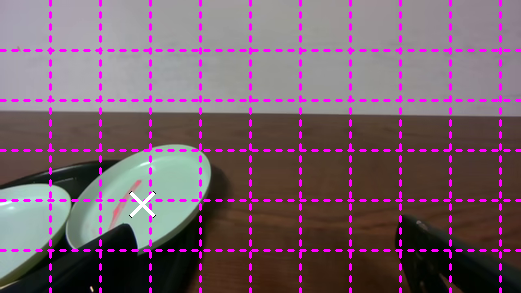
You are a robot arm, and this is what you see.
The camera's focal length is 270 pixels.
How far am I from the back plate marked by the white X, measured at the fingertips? 29.7 centimeters
